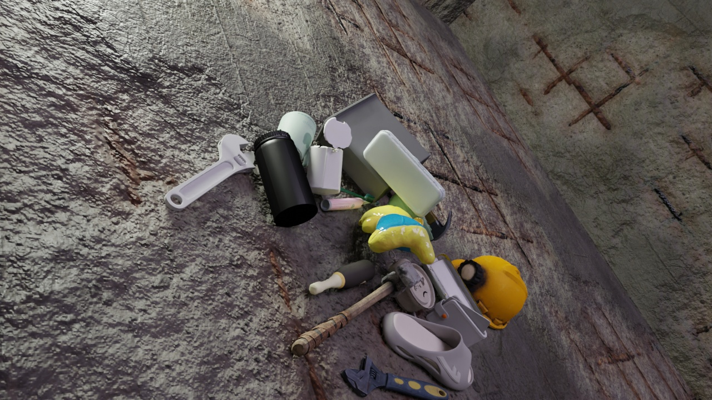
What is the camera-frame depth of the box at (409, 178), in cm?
118.4
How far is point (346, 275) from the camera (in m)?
0.961
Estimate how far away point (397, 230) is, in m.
1.054
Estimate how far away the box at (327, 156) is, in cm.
110.7
